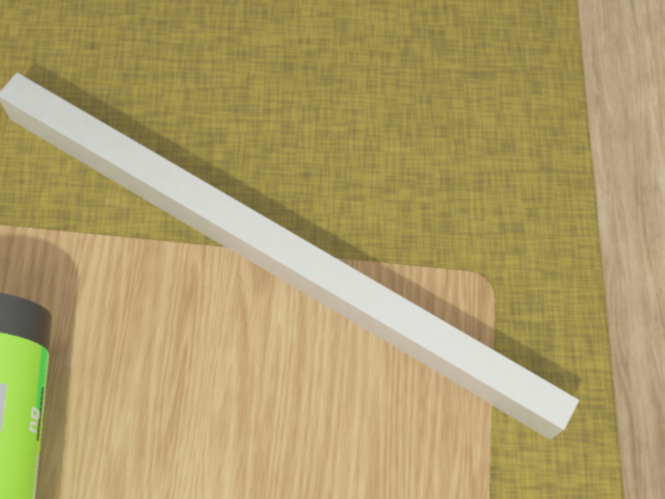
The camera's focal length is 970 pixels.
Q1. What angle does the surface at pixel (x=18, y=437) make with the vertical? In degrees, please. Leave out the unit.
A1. 28

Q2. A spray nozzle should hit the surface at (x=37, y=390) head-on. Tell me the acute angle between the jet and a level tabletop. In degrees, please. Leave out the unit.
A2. 7

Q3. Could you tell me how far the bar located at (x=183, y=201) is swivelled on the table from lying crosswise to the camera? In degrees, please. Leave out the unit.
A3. 31

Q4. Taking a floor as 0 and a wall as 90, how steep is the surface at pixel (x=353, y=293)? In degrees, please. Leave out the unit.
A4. 0

